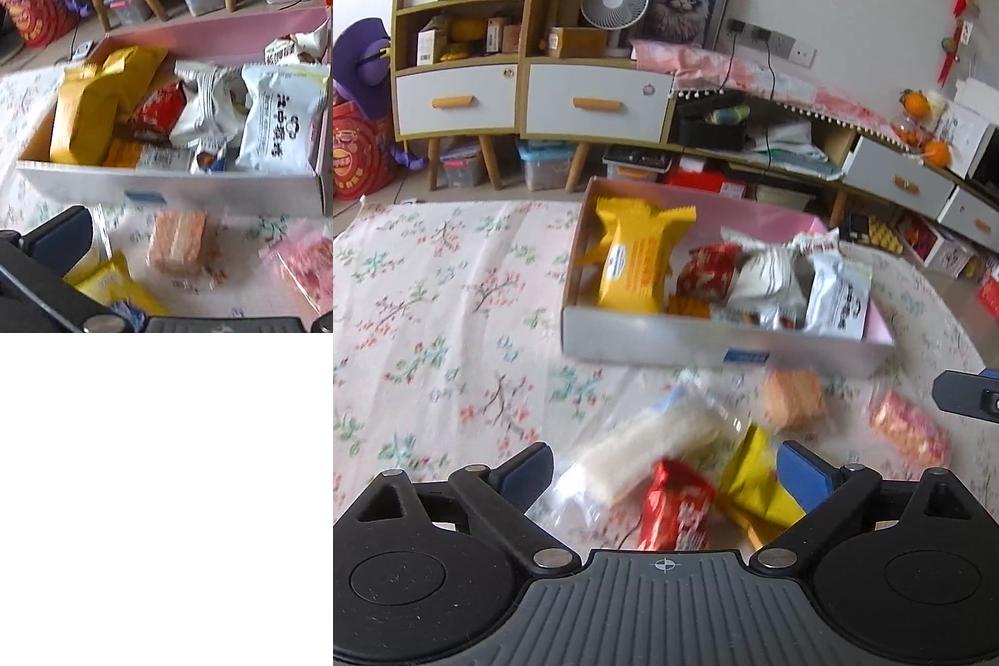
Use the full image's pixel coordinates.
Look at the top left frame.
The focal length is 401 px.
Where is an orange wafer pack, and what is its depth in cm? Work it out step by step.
Pixel: (179, 242)
Opposite edges: (149, 241), (214, 244)
Size in pixels = √((214 − 149)² + (244 − 241)²) = 65 px
Actual size ≈ 4.1 cm
Distance = focal length × actual size / size in pixels = 401 × 4.1 / 65 = 25.3 cm
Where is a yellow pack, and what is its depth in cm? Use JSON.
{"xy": [112, 282], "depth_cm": 22.1}
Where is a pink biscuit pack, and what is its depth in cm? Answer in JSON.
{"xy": [319, 274], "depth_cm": 19.5}
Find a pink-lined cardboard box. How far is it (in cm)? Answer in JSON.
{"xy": [171, 188], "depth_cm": 25.9}
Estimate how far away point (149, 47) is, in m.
0.419
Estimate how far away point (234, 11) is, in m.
1.154
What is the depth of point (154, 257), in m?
0.236
